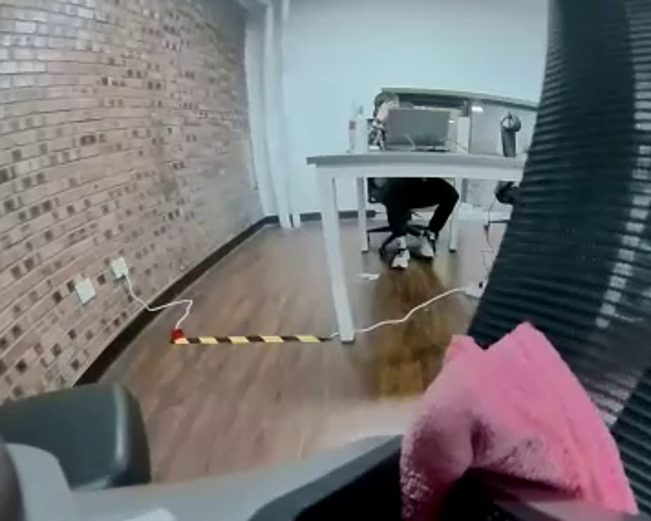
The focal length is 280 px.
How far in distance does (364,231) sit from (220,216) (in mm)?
1212

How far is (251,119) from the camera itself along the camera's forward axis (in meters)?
2.81

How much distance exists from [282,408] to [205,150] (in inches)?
79.62

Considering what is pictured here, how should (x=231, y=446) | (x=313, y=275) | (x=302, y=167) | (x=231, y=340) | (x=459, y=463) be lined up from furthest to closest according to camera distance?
(x=302, y=167)
(x=313, y=275)
(x=231, y=340)
(x=231, y=446)
(x=459, y=463)

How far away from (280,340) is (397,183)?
1201 millimetres

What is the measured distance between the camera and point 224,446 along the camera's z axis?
789 mm

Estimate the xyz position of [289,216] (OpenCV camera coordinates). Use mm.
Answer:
(-365, -442, 2968)

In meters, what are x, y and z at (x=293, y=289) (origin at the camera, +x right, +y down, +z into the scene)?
(-0.189, 0.167, 1.685)

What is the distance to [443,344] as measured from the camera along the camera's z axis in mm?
1026

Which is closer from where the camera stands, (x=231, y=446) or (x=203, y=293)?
(x=231, y=446)

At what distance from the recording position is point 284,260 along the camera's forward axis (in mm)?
2145

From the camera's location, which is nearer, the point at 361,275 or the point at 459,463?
the point at 459,463

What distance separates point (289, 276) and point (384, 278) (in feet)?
2.03

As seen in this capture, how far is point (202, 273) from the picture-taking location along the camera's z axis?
7.027 ft

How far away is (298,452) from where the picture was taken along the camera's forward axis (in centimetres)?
72.5

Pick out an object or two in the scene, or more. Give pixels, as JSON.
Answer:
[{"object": "pink cloth", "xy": [511, 414]}]

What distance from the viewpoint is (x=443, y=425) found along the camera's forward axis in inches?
2.72

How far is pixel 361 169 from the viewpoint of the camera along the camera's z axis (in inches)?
33.37
